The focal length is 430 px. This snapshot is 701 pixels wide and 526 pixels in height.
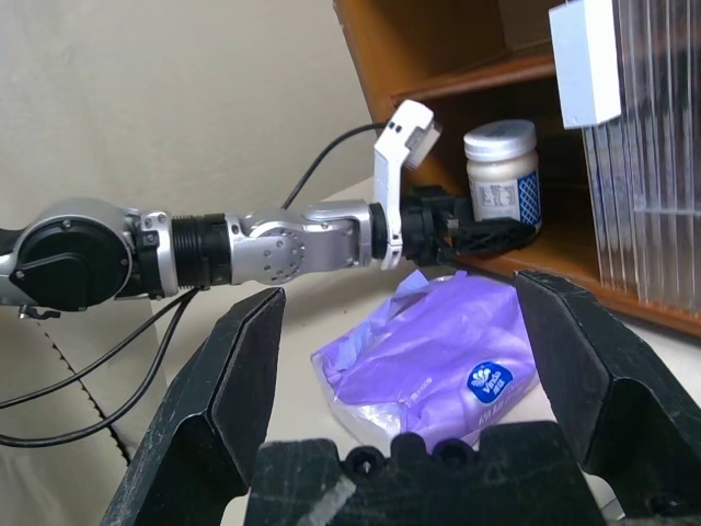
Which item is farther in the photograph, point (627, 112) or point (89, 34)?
point (89, 34)

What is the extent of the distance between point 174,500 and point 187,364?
2.2 centimetres

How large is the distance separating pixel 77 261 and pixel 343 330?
201 mm

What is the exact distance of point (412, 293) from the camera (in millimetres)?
279

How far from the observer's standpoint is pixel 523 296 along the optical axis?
10.6 centimetres

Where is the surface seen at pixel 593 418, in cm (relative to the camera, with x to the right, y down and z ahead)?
(4.0, 2.6, 7.1)

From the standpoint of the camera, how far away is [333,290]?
0.443 m

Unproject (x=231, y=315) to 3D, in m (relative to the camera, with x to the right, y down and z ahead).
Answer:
(-0.025, 0.012, 0.092)

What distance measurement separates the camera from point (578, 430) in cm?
7.6

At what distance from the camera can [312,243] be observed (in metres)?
0.331

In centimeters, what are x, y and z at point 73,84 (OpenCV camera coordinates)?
(-54.2, -34.6, 82.8)

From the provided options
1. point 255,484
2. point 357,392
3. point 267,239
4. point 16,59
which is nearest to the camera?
point 255,484

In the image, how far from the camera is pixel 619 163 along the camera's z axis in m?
0.246

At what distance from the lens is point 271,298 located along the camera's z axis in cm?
10.3

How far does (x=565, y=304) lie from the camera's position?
8.4 centimetres

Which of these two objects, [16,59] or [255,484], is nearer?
[255,484]

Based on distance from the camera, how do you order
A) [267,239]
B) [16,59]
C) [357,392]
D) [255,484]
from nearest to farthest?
[255,484] → [357,392] → [267,239] → [16,59]

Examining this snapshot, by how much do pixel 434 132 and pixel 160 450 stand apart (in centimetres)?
31.3

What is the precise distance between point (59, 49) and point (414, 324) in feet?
3.031

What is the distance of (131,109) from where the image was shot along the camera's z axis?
0.878 meters

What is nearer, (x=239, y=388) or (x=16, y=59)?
(x=239, y=388)

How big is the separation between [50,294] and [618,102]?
345 mm

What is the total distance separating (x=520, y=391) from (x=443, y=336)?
2.00 inches
